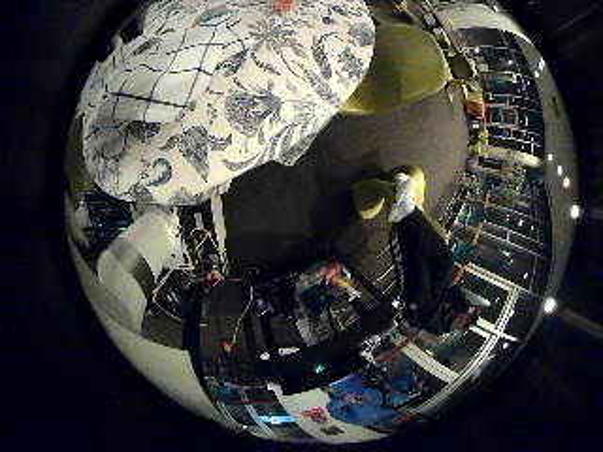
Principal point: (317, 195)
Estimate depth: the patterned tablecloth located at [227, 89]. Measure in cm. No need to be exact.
16 centimetres, roughly.
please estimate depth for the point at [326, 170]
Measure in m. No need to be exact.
Around 1.18 metres.
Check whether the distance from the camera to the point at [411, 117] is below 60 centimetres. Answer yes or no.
No.
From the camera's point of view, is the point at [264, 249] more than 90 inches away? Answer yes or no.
No.
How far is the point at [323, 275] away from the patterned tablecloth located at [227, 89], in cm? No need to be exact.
Around 118 centimetres.
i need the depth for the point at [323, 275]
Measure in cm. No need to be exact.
I'd estimate 99 centimetres.
